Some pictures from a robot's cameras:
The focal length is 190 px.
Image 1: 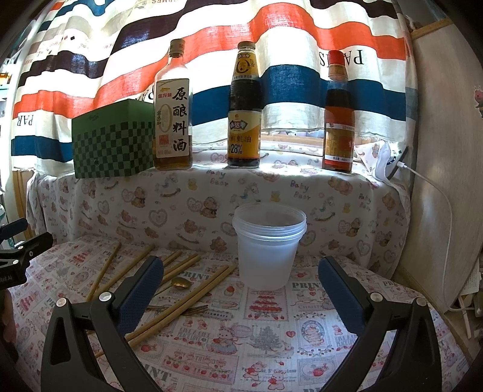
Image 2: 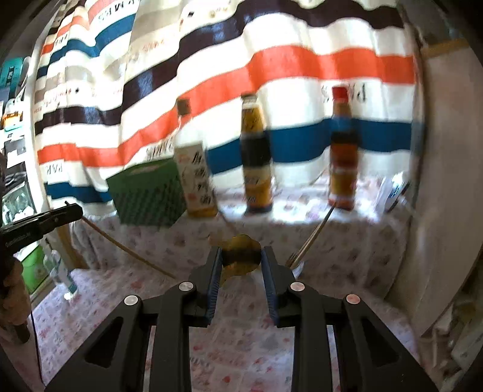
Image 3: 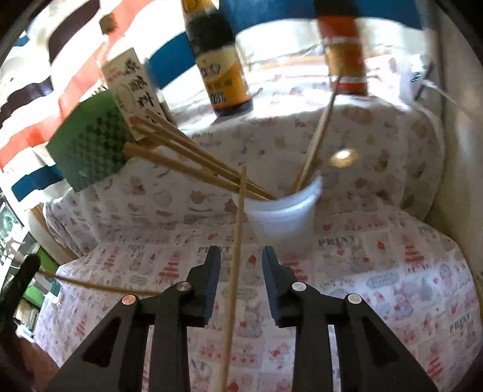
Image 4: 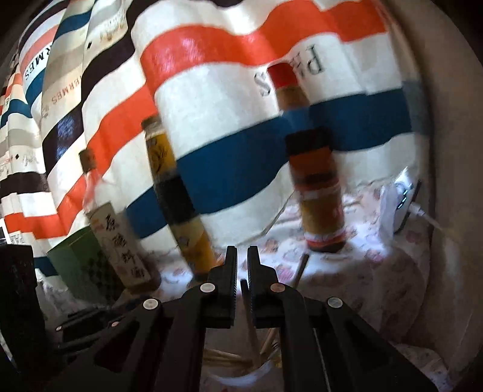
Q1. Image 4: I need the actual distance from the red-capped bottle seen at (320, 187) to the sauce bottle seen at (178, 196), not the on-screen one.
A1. roughly 17.3 cm

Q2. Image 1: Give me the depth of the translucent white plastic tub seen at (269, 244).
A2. roughly 20.5 cm

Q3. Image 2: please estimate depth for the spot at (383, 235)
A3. roughly 30.0 cm

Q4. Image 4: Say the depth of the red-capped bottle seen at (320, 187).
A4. roughly 20.6 cm

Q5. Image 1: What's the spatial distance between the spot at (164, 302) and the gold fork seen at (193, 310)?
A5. roughly 4.3 cm

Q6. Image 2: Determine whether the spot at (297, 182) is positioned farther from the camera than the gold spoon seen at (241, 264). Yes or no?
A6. yes

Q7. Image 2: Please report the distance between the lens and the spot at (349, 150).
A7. roughly 30.6 cm

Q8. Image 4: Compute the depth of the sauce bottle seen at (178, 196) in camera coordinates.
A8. roughly 22.3 cm

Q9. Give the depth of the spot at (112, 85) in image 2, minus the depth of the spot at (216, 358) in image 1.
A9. 23.2 cm

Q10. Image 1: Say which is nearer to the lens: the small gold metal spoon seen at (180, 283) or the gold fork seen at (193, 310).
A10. the gold fork

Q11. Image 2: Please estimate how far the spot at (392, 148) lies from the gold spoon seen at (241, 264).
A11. roughly 35.6 cm

